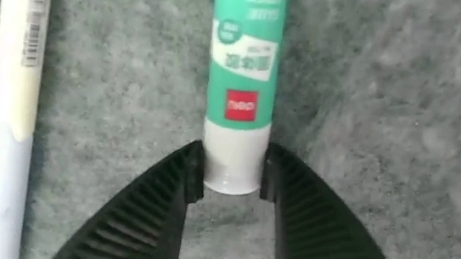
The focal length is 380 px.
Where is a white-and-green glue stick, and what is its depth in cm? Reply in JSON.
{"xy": [249, 43], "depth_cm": 10.1}
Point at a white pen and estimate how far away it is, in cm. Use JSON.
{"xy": [22, 60], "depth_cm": 11.1}
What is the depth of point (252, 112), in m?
0.11
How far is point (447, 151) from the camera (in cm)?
12.8
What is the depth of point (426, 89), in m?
0.12
